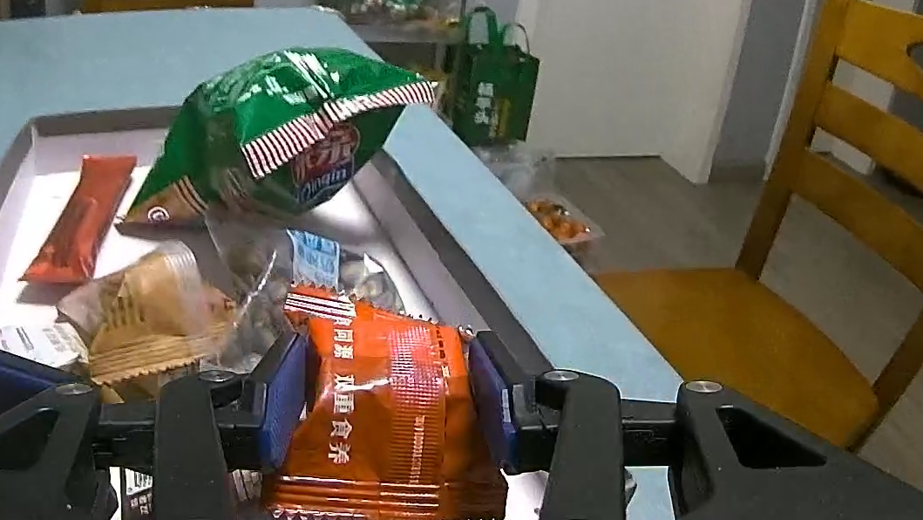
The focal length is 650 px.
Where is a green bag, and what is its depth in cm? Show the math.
Location: (496, 75)
Edges: (493, 143), (497, 17)
Size in the image = sqrt((497 - 493)^2 + (143 - 17)^2) = 126 px
Real size ≈ 36.5 cm
Depth = focal length * real size / size in the image = 650 * 36.5 / 126 = 188.3 cm
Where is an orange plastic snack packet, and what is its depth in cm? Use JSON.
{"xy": [389, 446], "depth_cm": 11.8}
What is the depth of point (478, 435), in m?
0.121
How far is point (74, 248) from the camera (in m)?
0.269
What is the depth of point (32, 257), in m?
0.269
